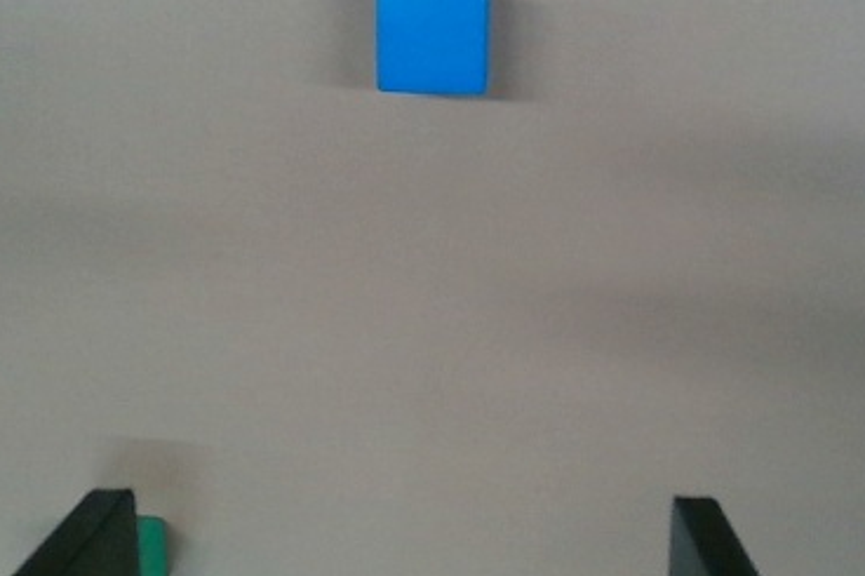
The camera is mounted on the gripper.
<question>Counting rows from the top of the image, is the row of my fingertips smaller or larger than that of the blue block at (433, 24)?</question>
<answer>larger</answer>
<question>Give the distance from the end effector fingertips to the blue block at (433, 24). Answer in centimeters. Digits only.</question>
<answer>28</answer>
